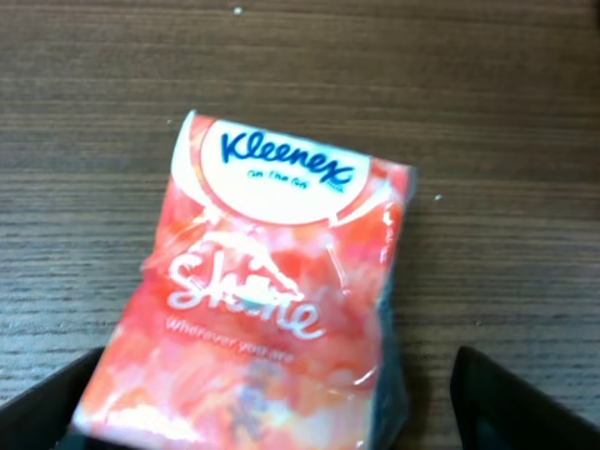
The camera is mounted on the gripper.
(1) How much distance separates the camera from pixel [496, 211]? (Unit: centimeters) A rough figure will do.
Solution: 13cm
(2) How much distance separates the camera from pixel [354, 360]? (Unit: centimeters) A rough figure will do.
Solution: 7cm
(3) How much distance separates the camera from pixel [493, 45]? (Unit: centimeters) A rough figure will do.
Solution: 15cm
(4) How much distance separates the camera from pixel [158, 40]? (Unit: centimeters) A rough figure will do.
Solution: 14cm
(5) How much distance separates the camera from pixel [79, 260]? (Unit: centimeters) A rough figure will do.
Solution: 11cm
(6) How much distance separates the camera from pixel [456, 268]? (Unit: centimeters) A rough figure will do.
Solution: 12cm
